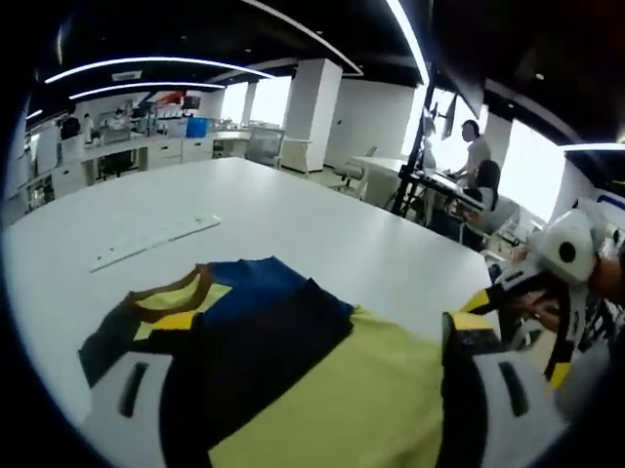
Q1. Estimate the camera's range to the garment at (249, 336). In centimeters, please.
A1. ~18.7 cm

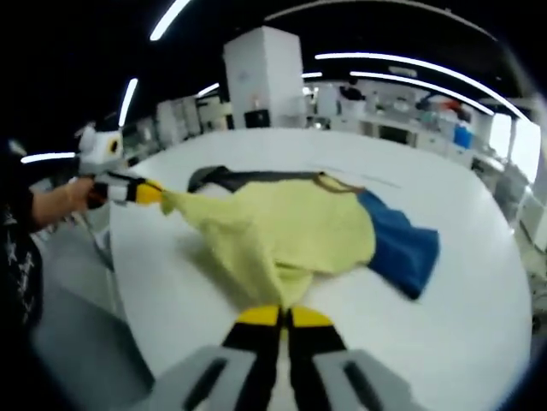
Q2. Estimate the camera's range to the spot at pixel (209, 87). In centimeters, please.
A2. ~435.8 cm

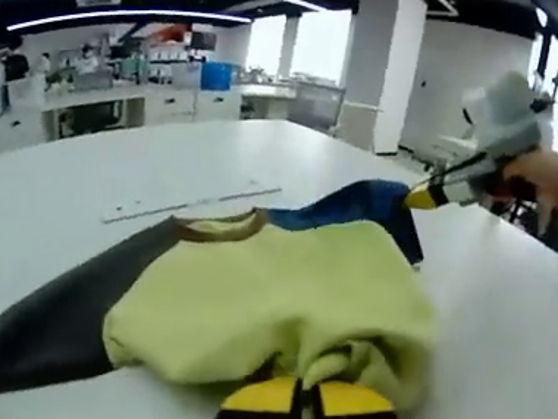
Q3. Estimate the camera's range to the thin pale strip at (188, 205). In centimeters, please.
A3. ~44.6 cm

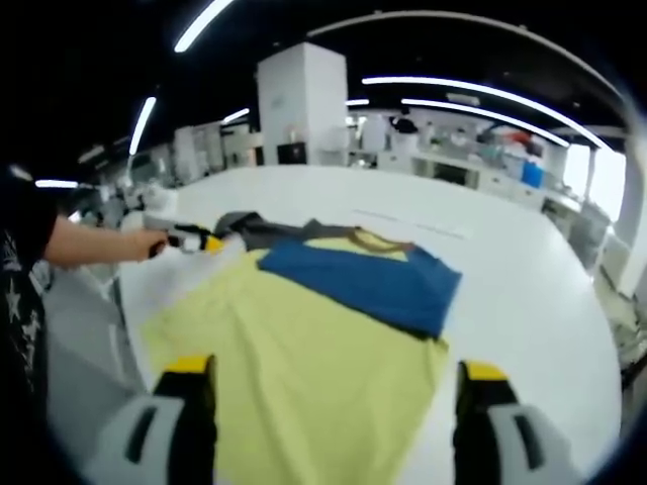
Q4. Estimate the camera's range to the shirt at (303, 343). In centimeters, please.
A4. ~22.2 cm

